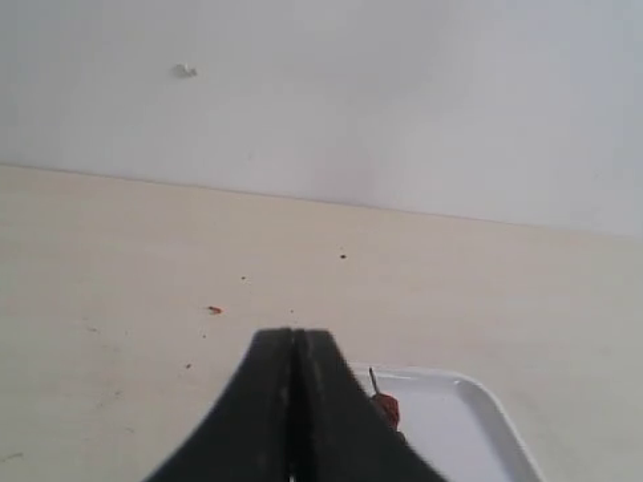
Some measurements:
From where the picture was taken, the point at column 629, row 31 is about 28 inches away.
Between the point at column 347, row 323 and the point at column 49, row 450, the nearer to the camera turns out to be the point at column 49, row 450.
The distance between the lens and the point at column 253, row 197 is 28 inches.
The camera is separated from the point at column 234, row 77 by 24 inches.
